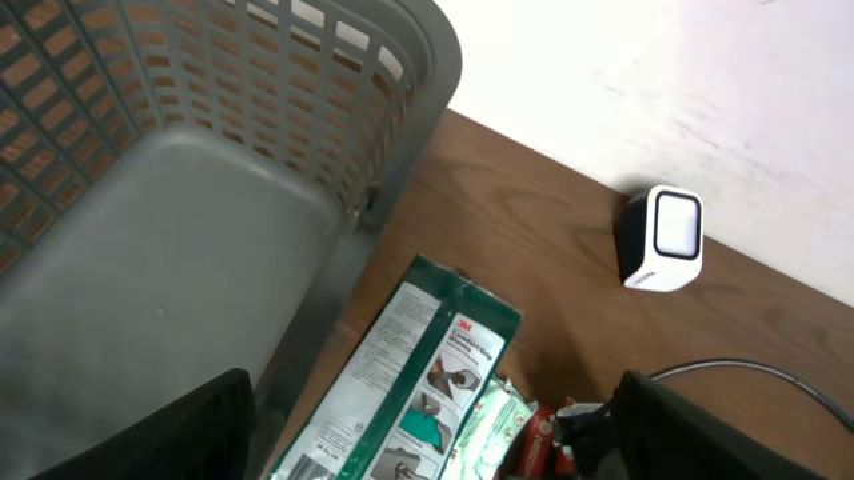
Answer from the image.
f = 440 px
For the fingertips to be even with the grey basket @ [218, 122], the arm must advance 37.1 cm.
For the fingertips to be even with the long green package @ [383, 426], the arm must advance 21.7 cm.
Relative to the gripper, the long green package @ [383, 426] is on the left.
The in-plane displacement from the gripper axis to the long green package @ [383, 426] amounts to 4.4 cm left and 26.2 cm down.
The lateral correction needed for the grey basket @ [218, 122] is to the left.
